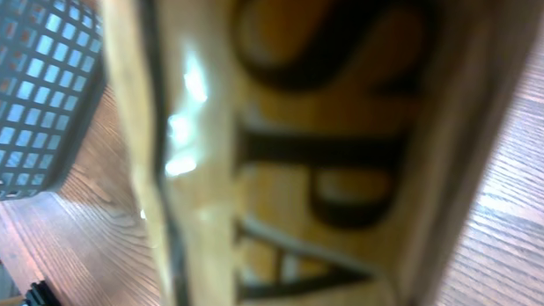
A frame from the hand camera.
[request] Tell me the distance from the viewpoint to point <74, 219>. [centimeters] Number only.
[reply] 50.9
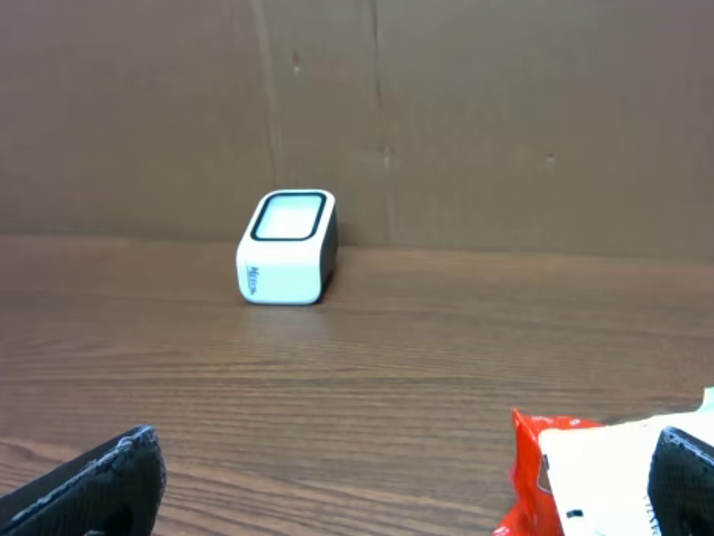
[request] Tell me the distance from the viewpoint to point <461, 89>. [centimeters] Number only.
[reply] 55.4
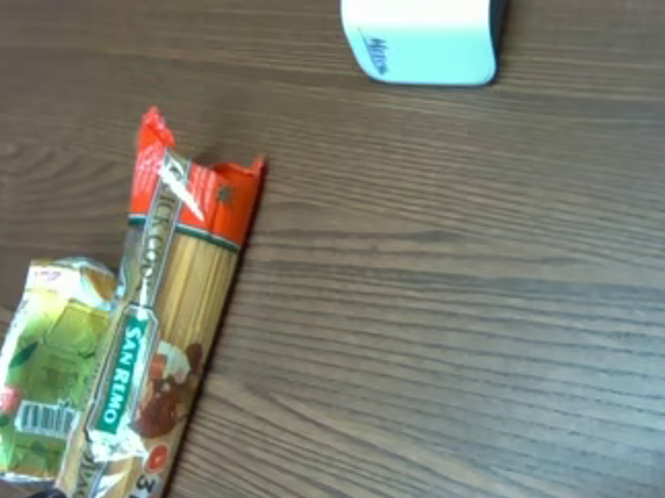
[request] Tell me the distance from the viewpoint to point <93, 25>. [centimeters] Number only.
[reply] 57.4
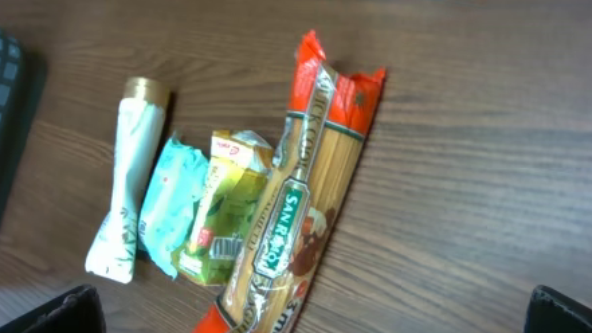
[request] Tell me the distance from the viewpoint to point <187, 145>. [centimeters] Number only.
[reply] 47.7
